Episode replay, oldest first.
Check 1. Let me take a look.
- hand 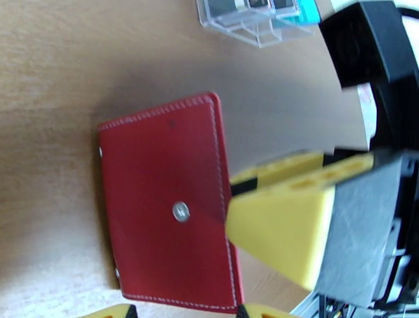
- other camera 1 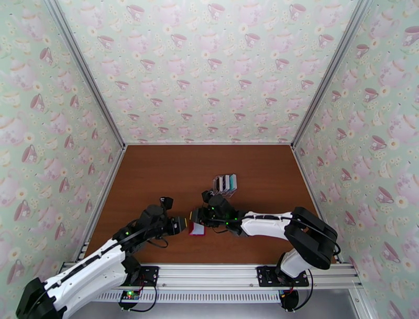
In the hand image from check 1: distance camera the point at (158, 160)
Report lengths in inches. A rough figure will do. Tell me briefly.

Estimated at 5 inches.

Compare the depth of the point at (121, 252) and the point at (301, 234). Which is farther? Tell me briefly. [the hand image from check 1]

the point at (121, 252)

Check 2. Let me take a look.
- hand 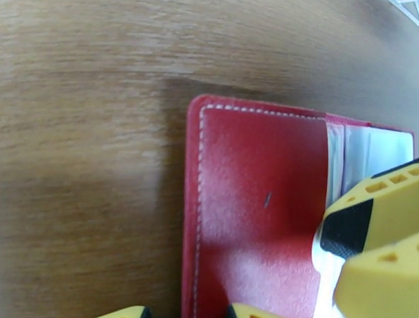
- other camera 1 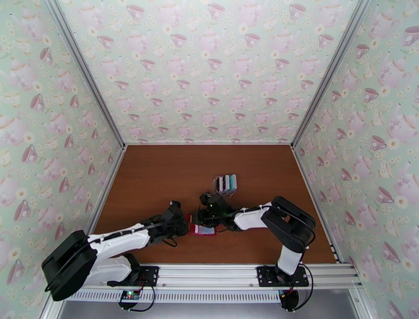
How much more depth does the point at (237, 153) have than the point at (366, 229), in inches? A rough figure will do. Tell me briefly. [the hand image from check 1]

7 inches farther.

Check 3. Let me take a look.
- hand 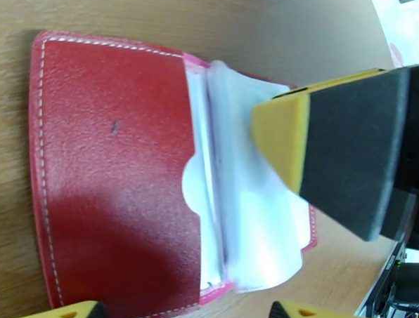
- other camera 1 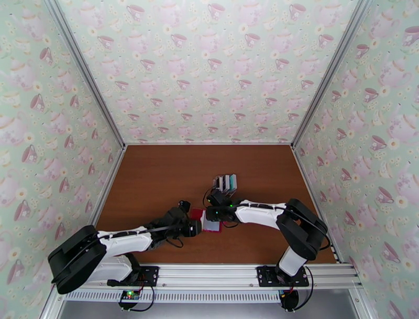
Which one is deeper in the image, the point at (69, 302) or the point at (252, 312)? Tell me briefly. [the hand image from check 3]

Looks like the point at (252, 312).

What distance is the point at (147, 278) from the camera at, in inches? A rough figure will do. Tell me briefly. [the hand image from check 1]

Maybe 6 inches.

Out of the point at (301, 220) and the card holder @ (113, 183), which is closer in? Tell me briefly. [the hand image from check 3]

The card holder @ (113, 183), by the look of it.

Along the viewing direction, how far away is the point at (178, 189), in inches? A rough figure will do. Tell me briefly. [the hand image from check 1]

Maybe 5 inches.

